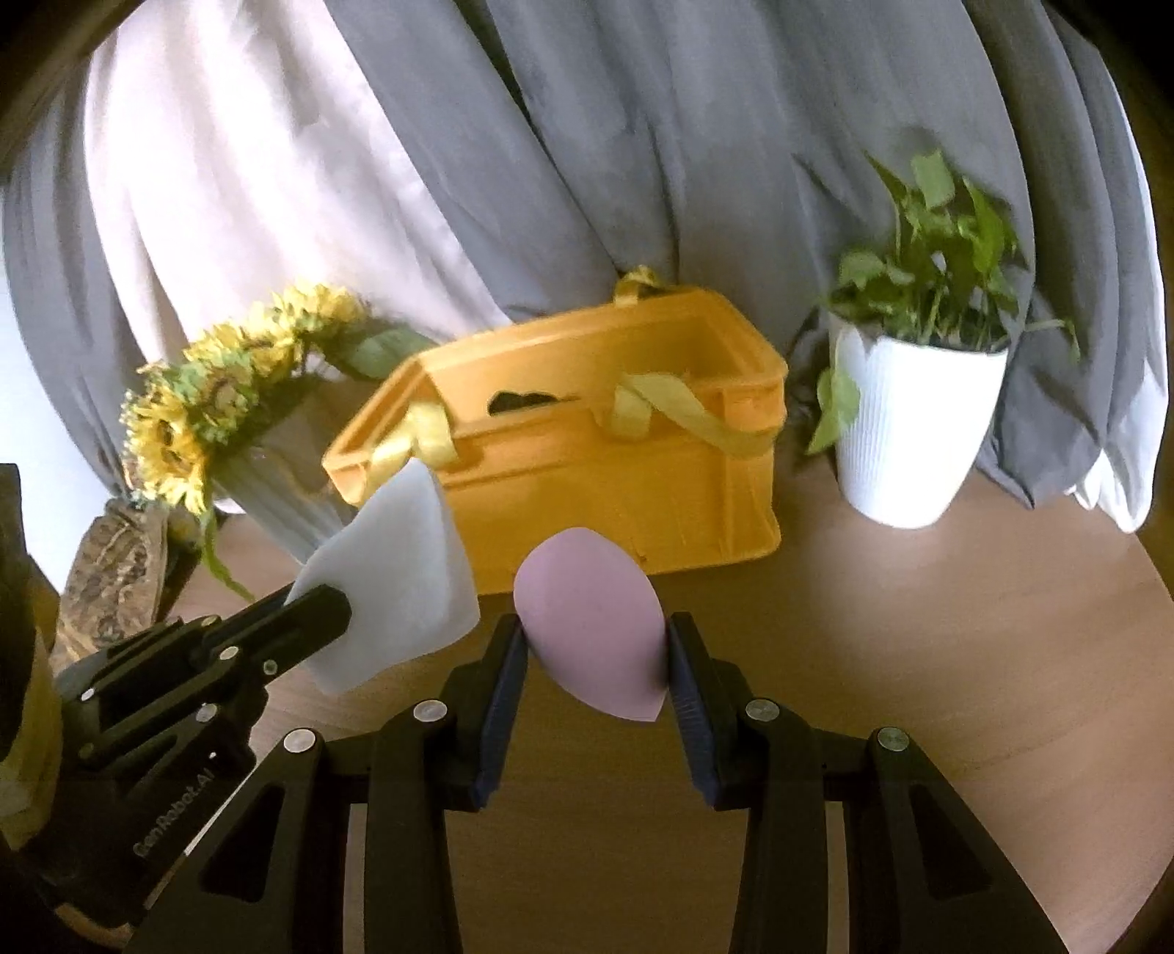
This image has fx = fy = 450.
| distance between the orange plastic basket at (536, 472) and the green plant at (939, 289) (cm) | 28.8 |
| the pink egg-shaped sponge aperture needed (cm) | 3.2 |
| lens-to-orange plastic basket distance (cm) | 26.4 |
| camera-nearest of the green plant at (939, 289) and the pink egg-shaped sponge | pink egg-shaped sponge |
